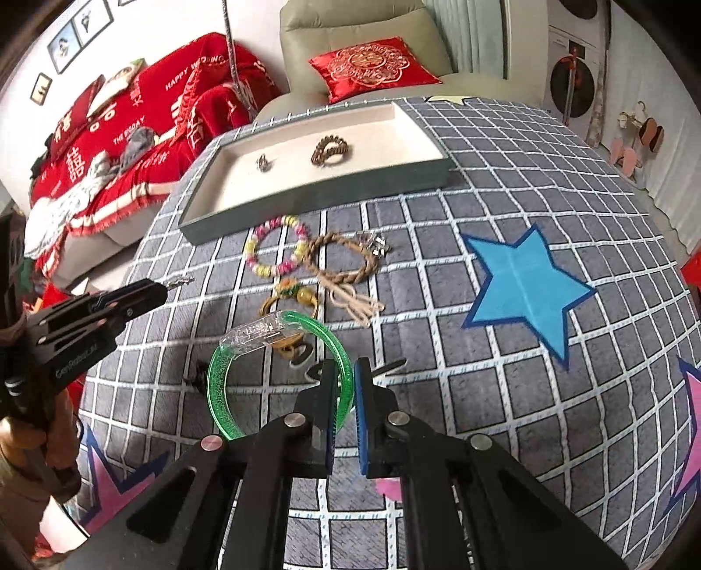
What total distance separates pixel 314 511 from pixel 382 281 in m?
0.168

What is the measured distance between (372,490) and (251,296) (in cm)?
17.5

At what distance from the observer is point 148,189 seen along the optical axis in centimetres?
87.8

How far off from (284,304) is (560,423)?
0.221m

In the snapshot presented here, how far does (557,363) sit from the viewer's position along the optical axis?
139mm

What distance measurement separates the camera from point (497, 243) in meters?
0.200

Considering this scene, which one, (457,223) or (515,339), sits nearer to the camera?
(515,339)

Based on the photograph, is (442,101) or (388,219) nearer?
(388,219)

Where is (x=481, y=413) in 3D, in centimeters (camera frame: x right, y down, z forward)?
(8.4, 6.9, 13.8)

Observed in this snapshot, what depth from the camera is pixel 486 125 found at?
32.2 centimetres

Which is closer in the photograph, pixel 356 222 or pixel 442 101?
pixel 356 222

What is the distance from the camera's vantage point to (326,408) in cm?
7.9

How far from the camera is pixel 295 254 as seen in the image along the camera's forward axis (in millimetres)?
226

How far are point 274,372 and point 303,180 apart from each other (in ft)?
0.720

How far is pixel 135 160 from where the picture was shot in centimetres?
95.6

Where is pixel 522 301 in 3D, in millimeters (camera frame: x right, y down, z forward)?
(134, 2, 169)

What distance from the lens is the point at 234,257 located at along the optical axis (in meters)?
0.251

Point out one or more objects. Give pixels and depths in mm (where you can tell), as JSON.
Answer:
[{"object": "blue paper star", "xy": [524, 285], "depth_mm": 175}, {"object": "green glitter bangle", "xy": [219, 386]}]
